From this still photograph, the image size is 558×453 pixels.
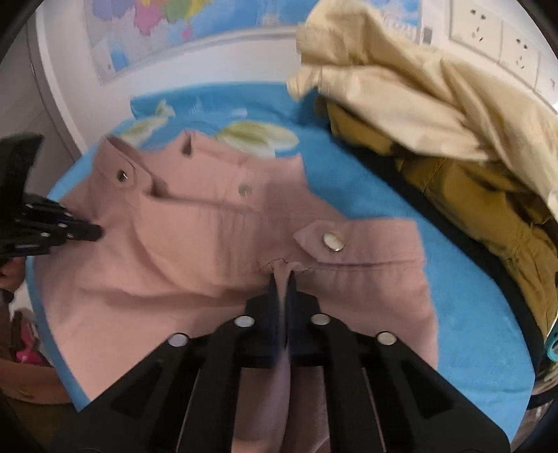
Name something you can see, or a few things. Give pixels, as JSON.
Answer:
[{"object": "map", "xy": [157, 21]}]

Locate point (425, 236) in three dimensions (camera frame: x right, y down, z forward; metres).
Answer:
(0.130, 0.006, 0.156)

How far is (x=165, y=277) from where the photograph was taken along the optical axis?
133mm

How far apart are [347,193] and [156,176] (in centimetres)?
18.4

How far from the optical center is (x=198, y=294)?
12.5cm

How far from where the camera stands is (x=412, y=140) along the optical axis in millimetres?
132

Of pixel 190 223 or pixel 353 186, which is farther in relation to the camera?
pixel 353 186

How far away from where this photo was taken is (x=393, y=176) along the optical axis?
0.18 meters

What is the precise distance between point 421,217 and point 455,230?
0.04m

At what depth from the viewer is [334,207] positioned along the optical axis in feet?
0.58

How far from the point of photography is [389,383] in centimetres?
4.7

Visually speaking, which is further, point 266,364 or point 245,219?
point 245,219

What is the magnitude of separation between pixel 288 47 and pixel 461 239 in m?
0.31

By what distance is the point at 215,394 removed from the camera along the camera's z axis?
1.74 inches

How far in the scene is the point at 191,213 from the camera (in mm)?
146

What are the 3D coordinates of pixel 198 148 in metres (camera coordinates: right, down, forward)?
(-0.082, -0.084, 0.202)

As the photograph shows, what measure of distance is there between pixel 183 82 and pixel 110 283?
16.20 inches

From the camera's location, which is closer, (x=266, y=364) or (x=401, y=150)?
(x=266, y=364)
